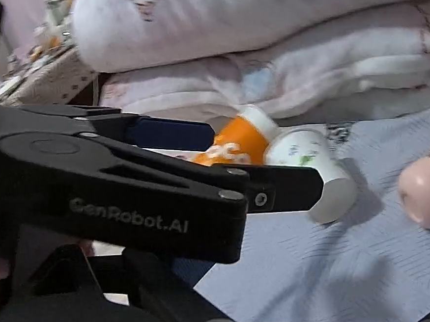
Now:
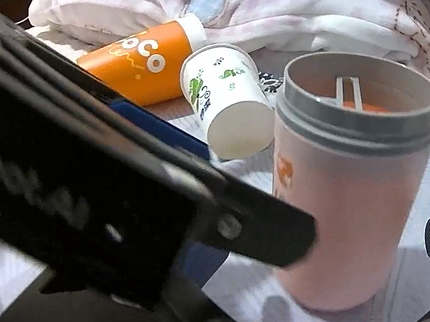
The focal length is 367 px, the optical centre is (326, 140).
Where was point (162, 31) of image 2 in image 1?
[235, 131]
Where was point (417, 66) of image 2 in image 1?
out of view
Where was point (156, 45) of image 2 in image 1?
[236, 147]
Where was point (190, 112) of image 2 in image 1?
hidden
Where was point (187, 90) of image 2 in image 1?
hidden
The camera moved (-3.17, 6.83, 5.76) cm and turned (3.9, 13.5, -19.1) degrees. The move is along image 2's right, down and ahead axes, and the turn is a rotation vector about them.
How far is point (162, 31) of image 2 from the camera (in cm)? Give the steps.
In image 1: (235, 131)
Lens distortion: too large to triangulate
Estimated depth ≈ 30.1 cm
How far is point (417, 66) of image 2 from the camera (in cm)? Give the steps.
In image 1: out of view, so can't triangulate
Estimated depth ≈ 39.0 cm
